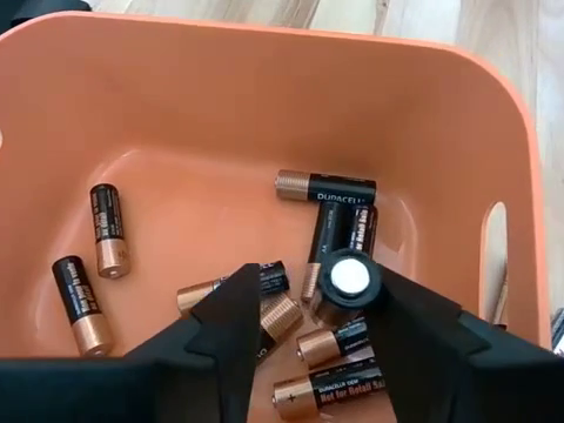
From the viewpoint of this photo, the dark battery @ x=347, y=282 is 8.7 cm away.
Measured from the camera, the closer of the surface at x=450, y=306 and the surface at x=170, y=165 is the surface at x=450, y=306.
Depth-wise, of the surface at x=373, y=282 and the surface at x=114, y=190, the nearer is the surface at x=373, y=282.
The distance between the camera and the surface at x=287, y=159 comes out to 19.4 cm.
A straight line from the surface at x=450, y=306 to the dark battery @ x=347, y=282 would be 2.2 cm long.
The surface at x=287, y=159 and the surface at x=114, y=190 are 9.0 cm apart.
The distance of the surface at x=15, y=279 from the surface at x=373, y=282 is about 16.4 cm.
